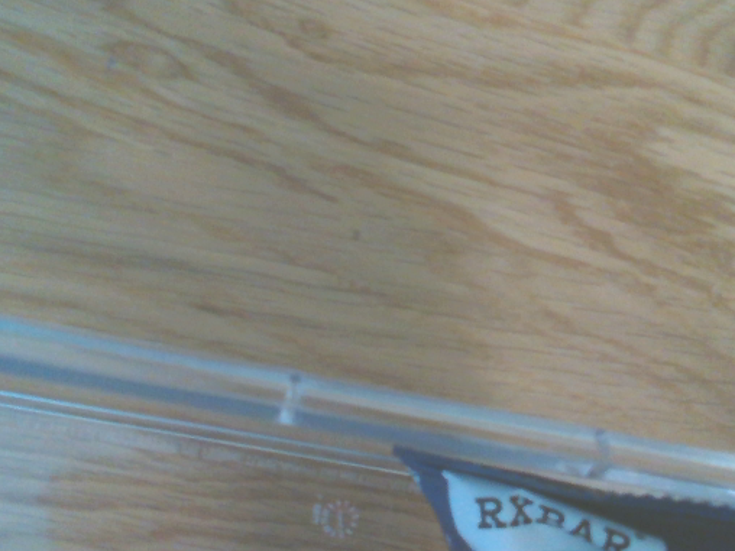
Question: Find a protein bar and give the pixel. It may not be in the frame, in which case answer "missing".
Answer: column 595, row 550

